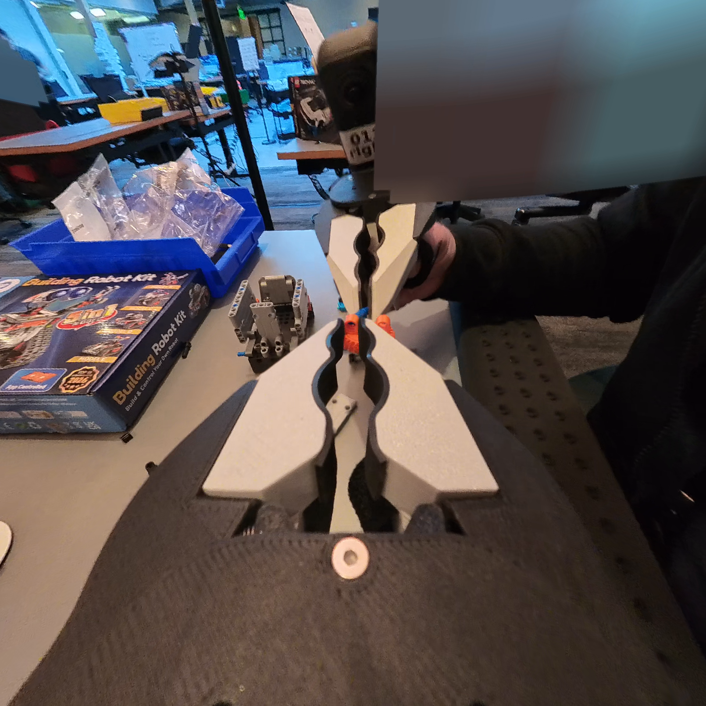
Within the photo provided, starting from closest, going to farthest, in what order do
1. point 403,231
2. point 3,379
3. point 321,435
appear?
point 321,435, point 403,231, point 3,379

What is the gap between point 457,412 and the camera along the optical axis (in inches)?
3.24

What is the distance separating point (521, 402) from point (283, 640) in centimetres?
28.2

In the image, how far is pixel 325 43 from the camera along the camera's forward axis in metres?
0.178

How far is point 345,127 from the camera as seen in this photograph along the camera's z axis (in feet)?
0.709

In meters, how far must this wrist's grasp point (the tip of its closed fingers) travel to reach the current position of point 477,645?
0.125

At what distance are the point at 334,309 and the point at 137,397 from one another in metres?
0.254

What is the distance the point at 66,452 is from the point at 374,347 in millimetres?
355

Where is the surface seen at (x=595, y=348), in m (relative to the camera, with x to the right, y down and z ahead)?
(1.059, -0.018, 1.293)

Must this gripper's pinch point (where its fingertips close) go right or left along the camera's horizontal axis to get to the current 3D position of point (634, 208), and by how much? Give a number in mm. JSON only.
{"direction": "right", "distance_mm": 283}

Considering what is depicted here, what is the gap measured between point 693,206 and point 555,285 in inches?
4.78

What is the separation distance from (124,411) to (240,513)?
1.020ft

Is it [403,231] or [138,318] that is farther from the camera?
[138,318]

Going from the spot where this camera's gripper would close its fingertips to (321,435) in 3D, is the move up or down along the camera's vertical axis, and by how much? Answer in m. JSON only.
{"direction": "down", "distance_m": 0.037}

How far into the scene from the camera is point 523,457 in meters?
0.070

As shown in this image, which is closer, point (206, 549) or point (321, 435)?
point (206, 549)

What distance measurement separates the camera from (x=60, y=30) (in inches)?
189.79

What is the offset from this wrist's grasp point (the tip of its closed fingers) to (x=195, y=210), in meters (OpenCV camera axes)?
(-0.263, -0.222, 0.343)

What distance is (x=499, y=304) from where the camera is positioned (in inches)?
13.94

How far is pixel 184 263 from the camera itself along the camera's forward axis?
41.8 cm

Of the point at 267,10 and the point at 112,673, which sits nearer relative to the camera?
the point at 112,673

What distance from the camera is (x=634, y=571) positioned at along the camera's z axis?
18.1cm

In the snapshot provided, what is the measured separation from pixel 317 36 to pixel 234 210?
1.858 m

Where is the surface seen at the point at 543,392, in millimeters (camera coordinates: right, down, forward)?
(178, 37, 277)

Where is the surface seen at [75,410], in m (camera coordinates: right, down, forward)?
(-0.260, 0.054, 0.277)

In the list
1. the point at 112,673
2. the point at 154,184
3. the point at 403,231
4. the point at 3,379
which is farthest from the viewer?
the point at 154,184

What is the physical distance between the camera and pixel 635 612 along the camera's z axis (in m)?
0.167
